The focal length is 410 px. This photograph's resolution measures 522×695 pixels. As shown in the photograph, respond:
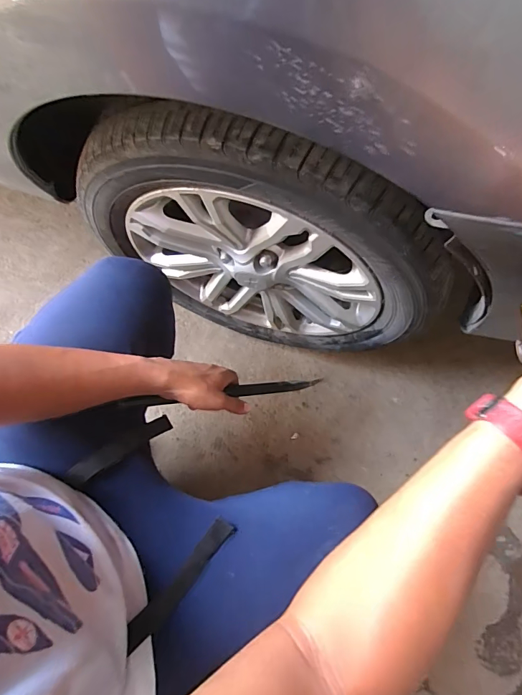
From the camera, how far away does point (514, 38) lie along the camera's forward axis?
0.47 m

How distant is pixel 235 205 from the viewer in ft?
1.92

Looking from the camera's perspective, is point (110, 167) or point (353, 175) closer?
point (353, 175)

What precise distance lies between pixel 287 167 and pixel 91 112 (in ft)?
1.06

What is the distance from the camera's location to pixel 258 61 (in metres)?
0.25

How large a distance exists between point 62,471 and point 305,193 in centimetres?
42.5

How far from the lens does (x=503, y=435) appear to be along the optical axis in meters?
0.29

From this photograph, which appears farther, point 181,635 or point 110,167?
point 110,167

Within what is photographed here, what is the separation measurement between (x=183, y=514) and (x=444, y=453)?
13.66 inches

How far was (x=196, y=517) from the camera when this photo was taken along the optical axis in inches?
20.72

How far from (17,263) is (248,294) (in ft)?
1.96

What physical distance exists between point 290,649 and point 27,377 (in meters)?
0.35

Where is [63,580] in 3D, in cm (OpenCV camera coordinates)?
(-17.6, 20.8, 36.3)

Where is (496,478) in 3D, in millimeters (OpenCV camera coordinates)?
(163, 91, 281)

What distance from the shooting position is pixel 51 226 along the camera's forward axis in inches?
38.55

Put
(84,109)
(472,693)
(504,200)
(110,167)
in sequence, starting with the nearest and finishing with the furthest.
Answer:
1. (504,200)
2. (110,167)
3. (84,109)
4. (472,693)

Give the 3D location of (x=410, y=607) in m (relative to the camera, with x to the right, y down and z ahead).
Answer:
(0.095, 0.165, 0.259)

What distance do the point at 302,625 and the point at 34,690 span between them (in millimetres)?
168

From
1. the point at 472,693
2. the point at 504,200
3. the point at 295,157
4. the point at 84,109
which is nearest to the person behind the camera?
the point at 504,200

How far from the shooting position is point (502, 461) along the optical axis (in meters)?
0.28

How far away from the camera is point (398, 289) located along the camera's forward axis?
0.52 metres

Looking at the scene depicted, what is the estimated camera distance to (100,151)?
1.542 feet

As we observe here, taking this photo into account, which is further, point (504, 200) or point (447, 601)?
point (504, 200)
